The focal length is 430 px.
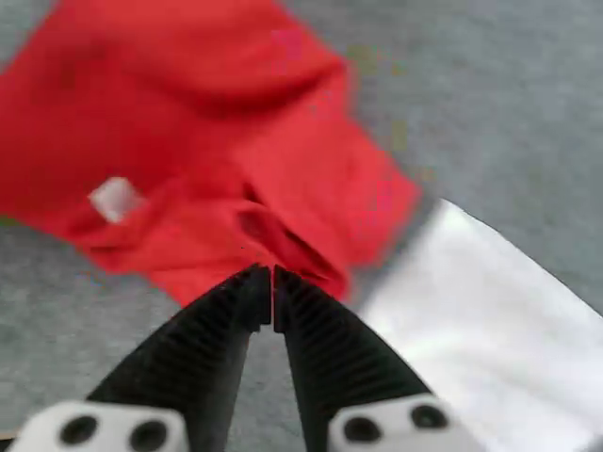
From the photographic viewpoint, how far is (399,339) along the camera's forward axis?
23.4 centimetres

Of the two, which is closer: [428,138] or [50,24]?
[50,24]

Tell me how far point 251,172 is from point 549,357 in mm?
195

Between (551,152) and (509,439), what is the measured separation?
6.56 inches

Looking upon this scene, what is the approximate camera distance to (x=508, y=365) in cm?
24.2

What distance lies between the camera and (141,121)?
197 mm

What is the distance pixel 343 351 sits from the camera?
0.318ft

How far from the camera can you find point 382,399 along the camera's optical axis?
0.083 metres

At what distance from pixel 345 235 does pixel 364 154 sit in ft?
0.140

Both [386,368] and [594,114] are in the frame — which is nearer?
[386,368]

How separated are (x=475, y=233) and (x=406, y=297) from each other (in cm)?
5.1

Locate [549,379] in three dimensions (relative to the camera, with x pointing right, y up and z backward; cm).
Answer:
(14.3, -8.8, -24.2)

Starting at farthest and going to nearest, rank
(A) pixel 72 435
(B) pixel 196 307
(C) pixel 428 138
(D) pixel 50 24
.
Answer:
(C) pixel 428 138 > (D) pixel 50 24 > (B) pixel 196 307 > (A) pixel 72 435

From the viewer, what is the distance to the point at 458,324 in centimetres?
23.7

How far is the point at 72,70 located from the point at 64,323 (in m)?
0.129

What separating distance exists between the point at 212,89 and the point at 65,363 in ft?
0.550

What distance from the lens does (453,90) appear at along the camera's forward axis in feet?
0.721

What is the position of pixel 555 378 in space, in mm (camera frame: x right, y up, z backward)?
(146, -88, -241)

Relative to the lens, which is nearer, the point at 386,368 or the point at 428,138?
the point at 386,368

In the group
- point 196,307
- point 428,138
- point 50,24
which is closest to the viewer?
point 196,307

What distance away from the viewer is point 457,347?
23.9cm

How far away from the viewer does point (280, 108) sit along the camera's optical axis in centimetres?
20.3

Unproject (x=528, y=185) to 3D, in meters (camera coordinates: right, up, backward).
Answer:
(0.129, 0.020, -0.239)
